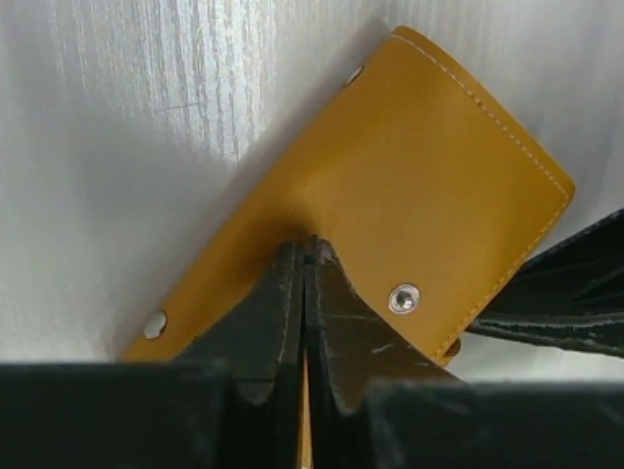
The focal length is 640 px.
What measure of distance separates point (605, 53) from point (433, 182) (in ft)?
0.277

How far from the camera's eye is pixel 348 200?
0.149m

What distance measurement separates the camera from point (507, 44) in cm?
17.0

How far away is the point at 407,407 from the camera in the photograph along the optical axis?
3.4cm

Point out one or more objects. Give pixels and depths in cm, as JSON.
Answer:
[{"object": "orange wallet", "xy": [425, 165], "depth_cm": 15.2}]

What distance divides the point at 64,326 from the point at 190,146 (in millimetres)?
48

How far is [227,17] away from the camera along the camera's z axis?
12.7 cm

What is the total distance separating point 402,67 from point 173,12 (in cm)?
5.3

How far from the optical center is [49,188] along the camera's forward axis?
0.124 m

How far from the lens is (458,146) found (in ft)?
0.502

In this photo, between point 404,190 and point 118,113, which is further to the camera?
point 404,190

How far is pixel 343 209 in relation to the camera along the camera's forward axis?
0.491ft

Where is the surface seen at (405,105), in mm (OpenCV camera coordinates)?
(22, -30, 145)

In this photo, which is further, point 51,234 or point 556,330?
point 556,330

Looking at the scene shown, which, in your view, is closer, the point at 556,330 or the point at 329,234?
the point at 329,234

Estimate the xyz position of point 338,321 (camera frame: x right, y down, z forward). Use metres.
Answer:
(0.004, 0.013, 0.096)

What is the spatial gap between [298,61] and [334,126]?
0.66 inches

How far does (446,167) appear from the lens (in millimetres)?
154
